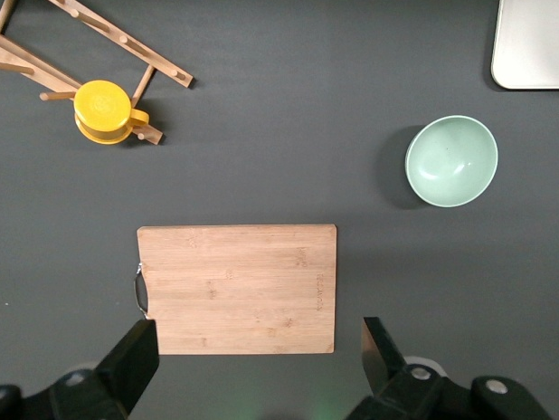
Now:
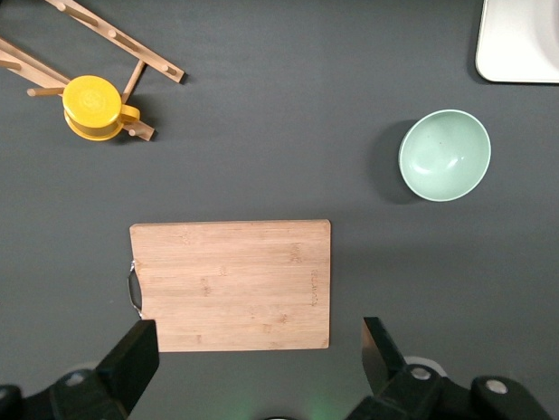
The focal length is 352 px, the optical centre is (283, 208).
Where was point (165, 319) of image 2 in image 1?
[170, 321]
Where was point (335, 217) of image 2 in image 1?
[341, 222]
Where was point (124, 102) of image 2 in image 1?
[133, 106]
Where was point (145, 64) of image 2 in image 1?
[154, 69]
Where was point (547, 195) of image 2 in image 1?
[555, 202]
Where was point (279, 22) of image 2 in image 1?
[288, 28]
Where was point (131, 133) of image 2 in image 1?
[140, 137]
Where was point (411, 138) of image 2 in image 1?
[417, 143]
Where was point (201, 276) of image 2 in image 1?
[207, 279]
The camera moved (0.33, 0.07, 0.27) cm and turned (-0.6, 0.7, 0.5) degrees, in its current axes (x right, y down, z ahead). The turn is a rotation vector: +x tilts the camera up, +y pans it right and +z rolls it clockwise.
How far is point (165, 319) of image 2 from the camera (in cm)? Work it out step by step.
Same point in image 1: (170, 321)
Lens distortion: small
Corrected for the turn = (170, 321) rotated by (0.6, -0.7, -0.5) degrees = (167, 318)
Disparity in x = 167 - 165 = 2 px, too small to triangulate
Depth by eye ≈ 61.6 cm
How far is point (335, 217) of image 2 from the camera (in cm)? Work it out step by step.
Same point in image 1: (341, 222)
Lens distortion: small
Corrected for the turn = (341, 222) rotated by (0.6, -0.7, -0.5) degrees = (337, 218)
Disparity in x = 337 - 335 = 2 px, too small to triangulate
Depth by eye ≈ 58.7 cm
